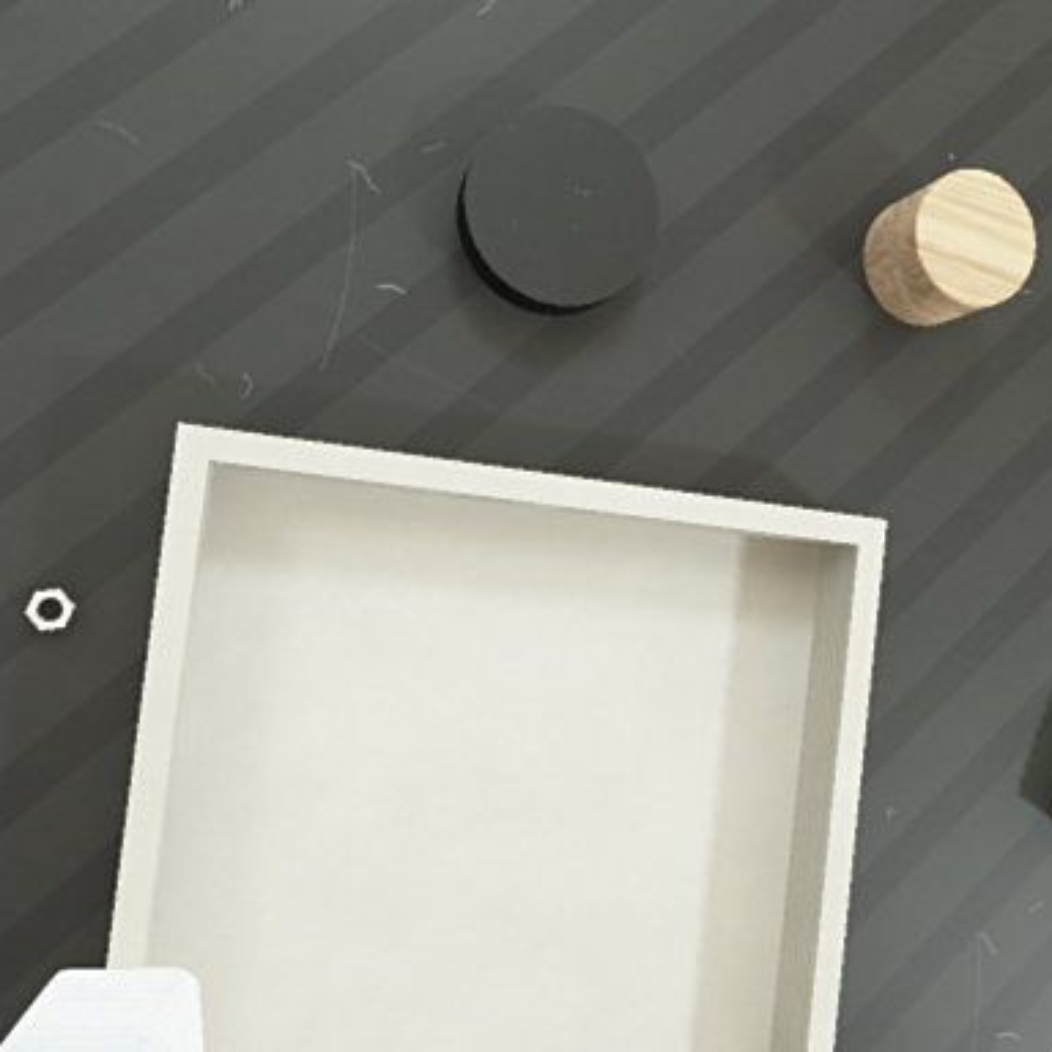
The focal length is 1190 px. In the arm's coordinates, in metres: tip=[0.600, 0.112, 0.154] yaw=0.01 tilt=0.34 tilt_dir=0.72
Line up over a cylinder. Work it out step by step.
Cylinder: pixel (949, 247)
Going straight down, the gripper lands at: (395, 678)
Gap right in the image: about 0.158 m
Gap up in the image: about 0.124 m
Image right, in the arm's axes = (cos(yaw), sin(yaw)) = (cos(0.01), sin(0.01)) = (1.000, 0.010)
Image up, in the arm's axes = (-sin(yaw), cos(yaw)) = (-0.010, 1.000)
Move = gap right * image right + gap up * image up = 0.158 * (1.000, 0.010) + 0.124 * (-0.010, 1.000) = (0.157, 0.126) m
New position = tip + move = (0.600, 0.112) + (0.157, 0.126) = (0.757, 0.238) m
Distance to move = sqrt(0.157^2 + 0.126^2) = 0.201 m
Already lined up (within 0.02 m)? 0.201 >= 0.02, so no
